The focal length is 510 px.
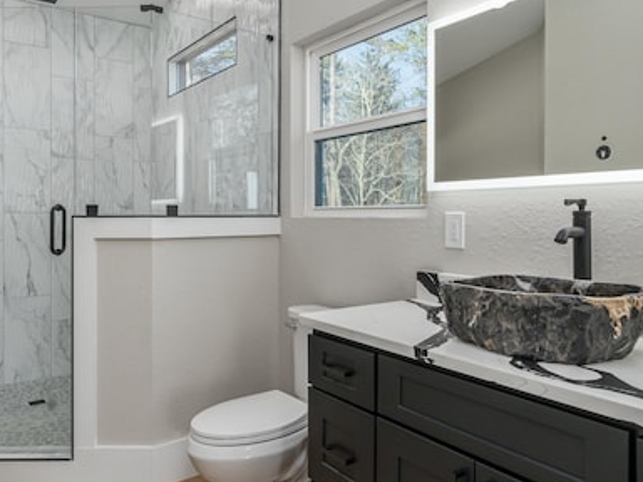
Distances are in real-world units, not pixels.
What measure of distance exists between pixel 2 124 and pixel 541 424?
2.97 m

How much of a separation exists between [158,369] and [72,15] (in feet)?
6.38

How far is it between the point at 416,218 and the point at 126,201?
4.59 feet

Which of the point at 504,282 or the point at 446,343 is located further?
the point at 504,282

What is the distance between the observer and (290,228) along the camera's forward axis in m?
2.49

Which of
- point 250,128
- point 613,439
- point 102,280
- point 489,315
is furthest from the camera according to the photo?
point 250,128

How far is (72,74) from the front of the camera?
2665 millimetres

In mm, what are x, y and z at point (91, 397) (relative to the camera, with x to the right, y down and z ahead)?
(-979, 660, 2183)

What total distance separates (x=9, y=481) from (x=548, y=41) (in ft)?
8.64

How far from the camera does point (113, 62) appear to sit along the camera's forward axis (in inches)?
102

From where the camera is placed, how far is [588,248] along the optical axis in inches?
49.1

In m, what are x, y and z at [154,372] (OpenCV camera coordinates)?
(-0.72, 0.56, 2.21)

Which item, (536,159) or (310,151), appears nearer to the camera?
(536,159)

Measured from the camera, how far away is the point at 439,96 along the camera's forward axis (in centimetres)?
172

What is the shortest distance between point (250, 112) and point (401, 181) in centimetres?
100

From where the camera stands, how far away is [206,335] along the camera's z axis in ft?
7.78

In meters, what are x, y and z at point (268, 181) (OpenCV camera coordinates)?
(-0.27, -0.31, 2.57)

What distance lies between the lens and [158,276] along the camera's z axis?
2204 millimetres

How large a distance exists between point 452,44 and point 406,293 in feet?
2.85

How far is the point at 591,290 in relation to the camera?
122 cm

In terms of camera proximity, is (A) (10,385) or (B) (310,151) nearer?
(B) (310,151)

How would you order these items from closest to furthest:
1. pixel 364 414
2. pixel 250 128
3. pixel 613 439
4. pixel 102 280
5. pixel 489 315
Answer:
pixel 613 439, pixel 489 315, pixel 364 414, pixel 102 280, pixel 250 128

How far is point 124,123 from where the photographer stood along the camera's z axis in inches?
103
